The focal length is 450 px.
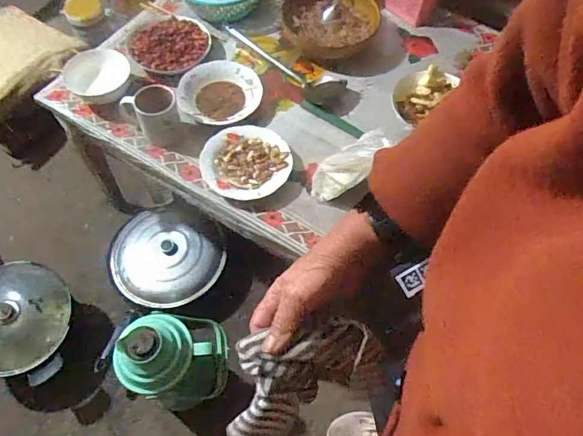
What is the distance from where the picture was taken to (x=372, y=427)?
3.487 ft

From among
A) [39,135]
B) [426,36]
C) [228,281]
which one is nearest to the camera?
[426,36]

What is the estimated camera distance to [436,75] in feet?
3.177

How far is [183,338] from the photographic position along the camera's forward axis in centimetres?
88.2

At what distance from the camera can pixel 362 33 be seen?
1062 millimetres

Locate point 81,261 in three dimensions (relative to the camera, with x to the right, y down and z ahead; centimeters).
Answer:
(-63.7, 13.2, 137.3)

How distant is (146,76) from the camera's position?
0.988m

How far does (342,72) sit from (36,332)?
930 mm

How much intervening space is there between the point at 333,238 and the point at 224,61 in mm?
701

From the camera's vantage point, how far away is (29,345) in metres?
1.046

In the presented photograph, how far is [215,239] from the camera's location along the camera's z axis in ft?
4.037

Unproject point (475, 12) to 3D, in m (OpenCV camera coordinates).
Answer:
(0.470, -0.525, 1.155)

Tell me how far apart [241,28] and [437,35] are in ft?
1.551

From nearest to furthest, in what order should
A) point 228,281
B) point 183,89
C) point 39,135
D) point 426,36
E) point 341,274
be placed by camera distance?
point 341,274, point 183,89, point 426,36, point 228,281, point 39,135

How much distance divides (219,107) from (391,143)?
412 millimetres

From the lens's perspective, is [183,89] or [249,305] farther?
[249,305]

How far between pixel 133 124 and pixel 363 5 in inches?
23.48

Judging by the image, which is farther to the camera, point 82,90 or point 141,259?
point 141,259

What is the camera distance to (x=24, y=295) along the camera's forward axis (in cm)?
106.8

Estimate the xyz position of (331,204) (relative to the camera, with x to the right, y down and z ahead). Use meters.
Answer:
(0.076, -0.025, 0.847)

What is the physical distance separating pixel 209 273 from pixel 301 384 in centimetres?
80.4

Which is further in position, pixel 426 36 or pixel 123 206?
pixel 123 206

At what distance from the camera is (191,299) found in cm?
118.5
